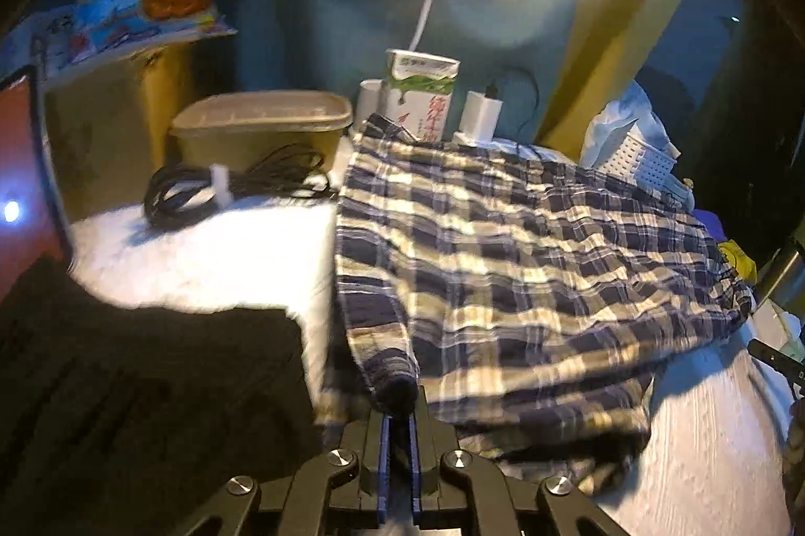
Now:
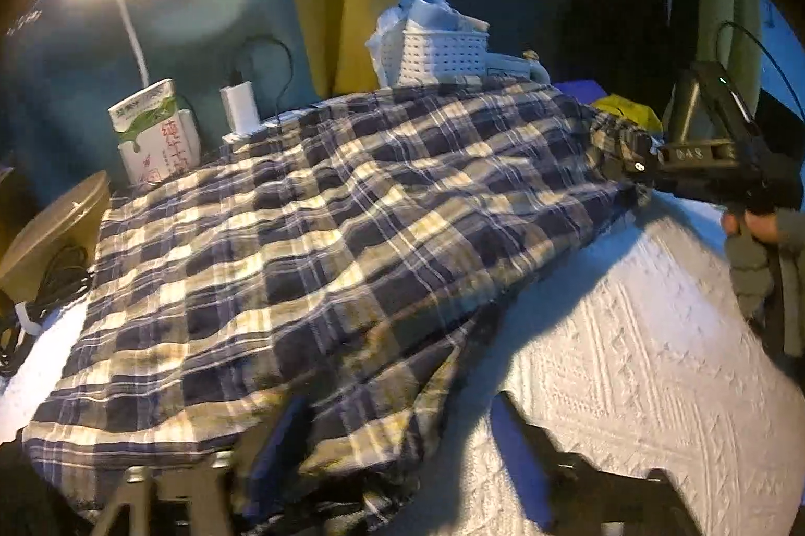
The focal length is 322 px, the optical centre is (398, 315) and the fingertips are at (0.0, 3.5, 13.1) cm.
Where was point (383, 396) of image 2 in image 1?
[632, 393]
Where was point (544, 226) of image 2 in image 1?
[694, 327]
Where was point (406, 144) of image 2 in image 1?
[617, 230]
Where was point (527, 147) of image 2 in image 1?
[683, 268]
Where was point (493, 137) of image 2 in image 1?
[665, 252]
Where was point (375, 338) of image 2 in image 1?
[631, 353]
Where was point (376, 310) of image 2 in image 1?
[632, 337]
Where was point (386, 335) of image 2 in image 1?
[636, 353]
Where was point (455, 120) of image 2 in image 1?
[649, 228]
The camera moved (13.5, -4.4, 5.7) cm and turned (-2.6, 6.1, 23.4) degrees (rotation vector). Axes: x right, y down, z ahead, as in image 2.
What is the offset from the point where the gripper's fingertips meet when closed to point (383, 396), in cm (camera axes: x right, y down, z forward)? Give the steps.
Match in image 1: (632, 393)
Lens distortion: too large to triangulate
Depth ≈ 10.9 cm
Right of the camera = (x − centre x) × depth ÷ focal length = (383 − 398) × 10.9 ÷ 322 = -0.5 cm
Down from the camera = (y − centre y) × depth ÷ focal length = (396 − 315) × 10.9 ÷ 322 = 2.7 cm
Offset = (right, down, depth) − fingertips = (-0.5, 2.7, 10.9) − (0.0, 3.5, 13.1) = (-0.5, -0.8, -2.2) cm
Between the fingers? maybe
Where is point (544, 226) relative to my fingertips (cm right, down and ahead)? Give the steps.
Match in image 1: (694, 327)
Lens distortion: too large to triangulate
Depth ≈ 14.9 cm
Right of the camera ≈ 7.5 cm
Down from the camera ≈ -4.6 cm
Offset = (right, down, depth) − fingertips = (7.5, -4.6, 14.9) − (0.0, 3.5, 13.1) = (7.5, -8.1, 1.8) cm
Between the fingers? no
